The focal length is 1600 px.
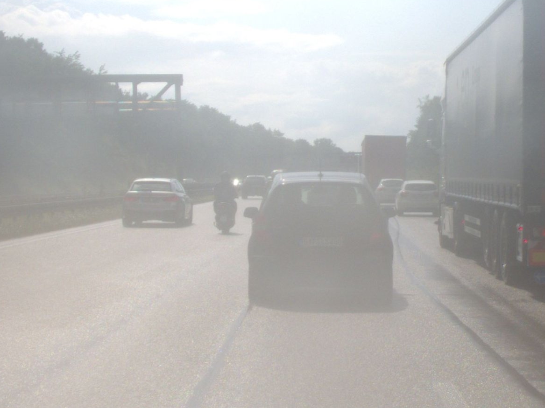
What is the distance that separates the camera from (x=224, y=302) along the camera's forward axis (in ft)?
61.9

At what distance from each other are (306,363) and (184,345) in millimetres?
1534

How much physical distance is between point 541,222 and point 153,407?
992 centimetres

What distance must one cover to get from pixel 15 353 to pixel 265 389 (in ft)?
9.72

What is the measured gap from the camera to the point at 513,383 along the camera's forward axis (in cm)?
1190

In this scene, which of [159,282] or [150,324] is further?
[159,282]

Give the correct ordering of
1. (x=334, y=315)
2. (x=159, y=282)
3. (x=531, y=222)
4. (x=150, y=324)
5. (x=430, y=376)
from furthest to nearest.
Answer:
(x=159, y=282) → (x=531, y=222) → (x=334, y=315) → (x=150, y=324) → (x=430, y=376)

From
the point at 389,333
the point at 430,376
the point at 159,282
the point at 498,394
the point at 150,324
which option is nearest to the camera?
the point at 498,394

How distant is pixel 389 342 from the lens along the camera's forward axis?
14697mm

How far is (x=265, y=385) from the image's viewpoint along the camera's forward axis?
1159 centimetres

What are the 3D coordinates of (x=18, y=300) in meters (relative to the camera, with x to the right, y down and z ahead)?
(-3.01, 1.14, 19.16)

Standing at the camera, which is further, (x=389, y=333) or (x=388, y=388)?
(x=389, y=333)

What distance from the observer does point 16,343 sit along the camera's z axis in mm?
14306

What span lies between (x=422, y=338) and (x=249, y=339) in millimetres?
1608

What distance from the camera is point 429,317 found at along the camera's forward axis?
1703 centimetres

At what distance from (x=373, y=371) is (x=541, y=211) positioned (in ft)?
24.6

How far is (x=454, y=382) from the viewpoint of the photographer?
11.7 m

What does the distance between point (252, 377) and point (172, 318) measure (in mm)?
4743

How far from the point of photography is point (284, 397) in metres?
11.0

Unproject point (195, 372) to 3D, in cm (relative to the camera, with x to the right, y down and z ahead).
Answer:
(-59, 130, 1242)

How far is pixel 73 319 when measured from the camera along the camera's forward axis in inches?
652

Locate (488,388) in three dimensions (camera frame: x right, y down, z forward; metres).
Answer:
(1.55, 1.31, 11.42)
